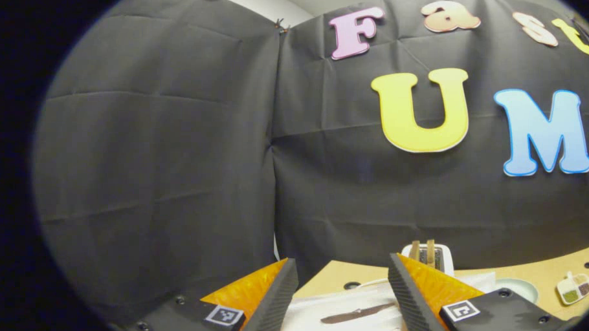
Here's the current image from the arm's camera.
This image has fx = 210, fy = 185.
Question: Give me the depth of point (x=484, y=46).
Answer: I'd say 36.8 cm.

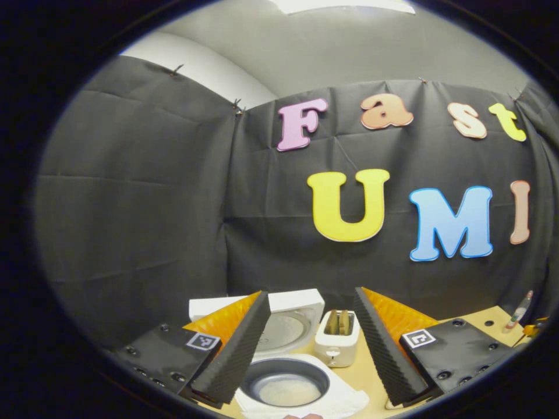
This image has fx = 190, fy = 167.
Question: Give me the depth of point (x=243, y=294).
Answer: I'd say 98.3 cm.

